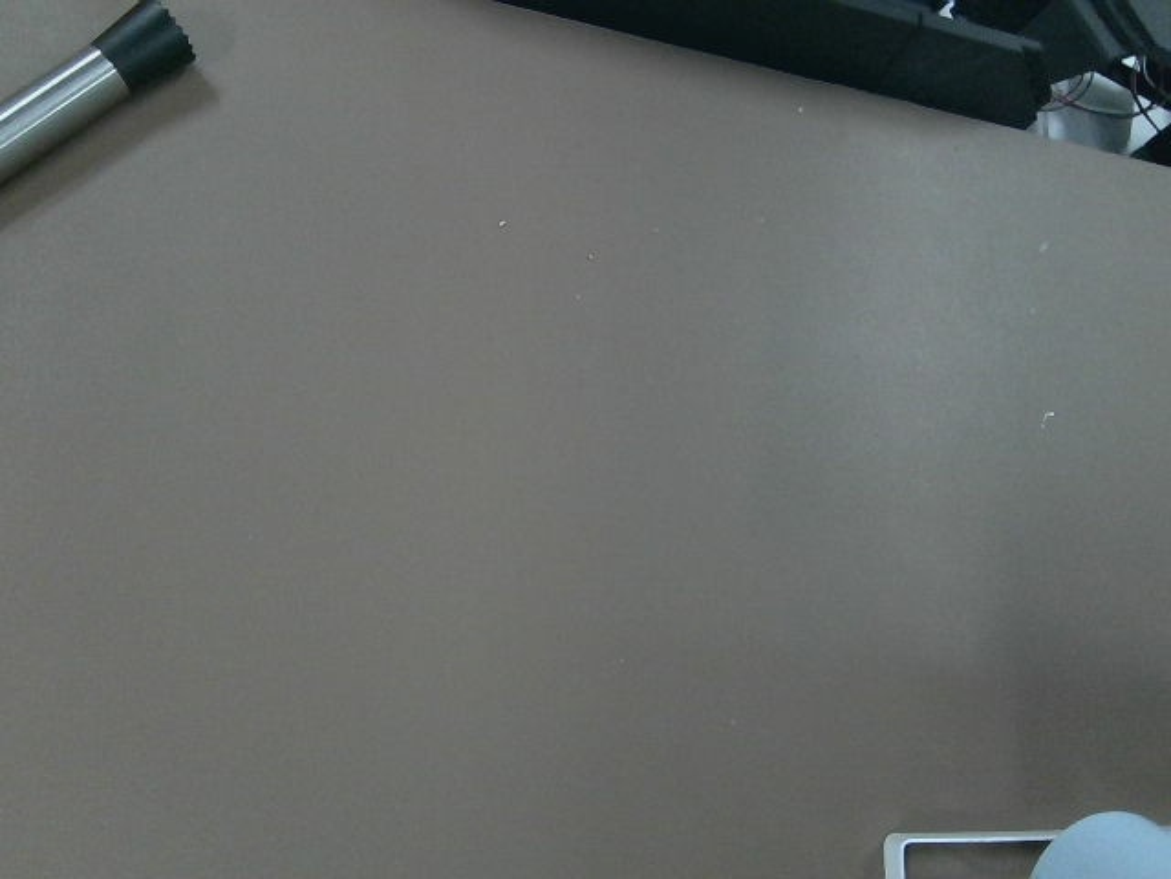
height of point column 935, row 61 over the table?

about 1.0 inches

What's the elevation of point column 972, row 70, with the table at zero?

about 1.0 inches

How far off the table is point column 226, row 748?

about 0.0 inches

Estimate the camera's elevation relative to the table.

about 15.0 inches

